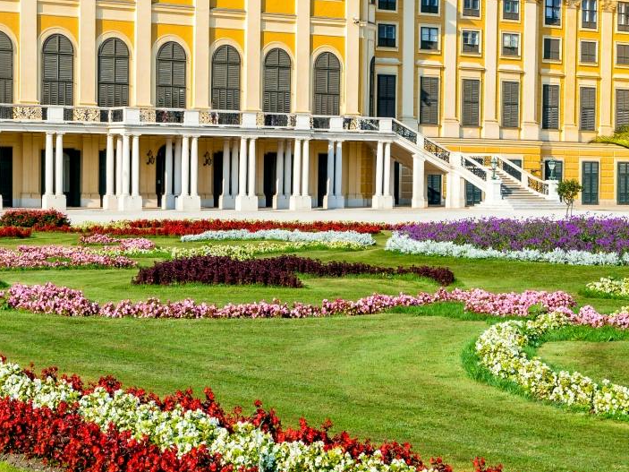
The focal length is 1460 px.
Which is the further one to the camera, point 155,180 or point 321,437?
point 155,180

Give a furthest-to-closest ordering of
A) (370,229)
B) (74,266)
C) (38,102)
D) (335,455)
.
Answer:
1. (38,102)
2. (370,229)
3. (74,266)
4. (335,455)

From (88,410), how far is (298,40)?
185ft

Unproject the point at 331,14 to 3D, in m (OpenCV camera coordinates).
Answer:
(0.80, -10.44, 68.82)

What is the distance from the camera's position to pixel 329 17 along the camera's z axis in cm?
6870

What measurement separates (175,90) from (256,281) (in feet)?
132

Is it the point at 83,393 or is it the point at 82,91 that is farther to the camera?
the point at 82,91

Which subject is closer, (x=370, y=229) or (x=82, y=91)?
(x=370, y=229)

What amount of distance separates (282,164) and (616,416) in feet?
173

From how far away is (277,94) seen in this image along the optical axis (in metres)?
67.6

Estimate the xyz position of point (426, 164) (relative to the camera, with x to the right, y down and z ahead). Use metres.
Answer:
(5.37, -3.46, 70.48)

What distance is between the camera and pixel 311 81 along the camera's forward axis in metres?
68.3

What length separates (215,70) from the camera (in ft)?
215

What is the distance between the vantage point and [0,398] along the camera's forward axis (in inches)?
498

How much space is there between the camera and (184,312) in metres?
21.0

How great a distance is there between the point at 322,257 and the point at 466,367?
15924 mm

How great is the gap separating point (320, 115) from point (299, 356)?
50249mm

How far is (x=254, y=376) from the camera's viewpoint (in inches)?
626

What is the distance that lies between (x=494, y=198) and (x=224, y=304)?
45.1 metres

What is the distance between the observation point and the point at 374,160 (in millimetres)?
70420

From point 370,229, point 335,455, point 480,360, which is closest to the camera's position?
point 335,455

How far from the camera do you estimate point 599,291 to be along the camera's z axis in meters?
25.1

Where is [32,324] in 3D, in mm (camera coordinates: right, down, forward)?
(-3758, 1177, 19515)
